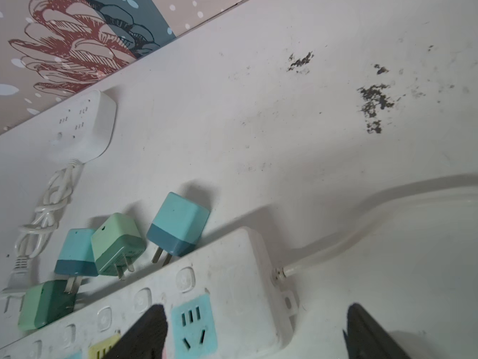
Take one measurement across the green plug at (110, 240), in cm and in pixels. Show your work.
True size: about 5.0 cm
Edge pixels: (98, 228), (132, 263)
Size in pixels = sqrt((132 - 98)^2 + (263 - 228)^2) = 49 px
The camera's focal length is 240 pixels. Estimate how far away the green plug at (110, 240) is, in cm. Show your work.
Distance = focal length * true size / size in pixels = 240 * 5.0 / 49 = 24.5 cm
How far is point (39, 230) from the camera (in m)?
0.298
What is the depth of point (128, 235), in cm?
23.5
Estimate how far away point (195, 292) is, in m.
0.177
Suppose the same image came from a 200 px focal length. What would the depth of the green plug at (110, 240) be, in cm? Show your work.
Distance = focal length * true size / size in pixels = 200 * 5.0 / 49 = 20.4 cm
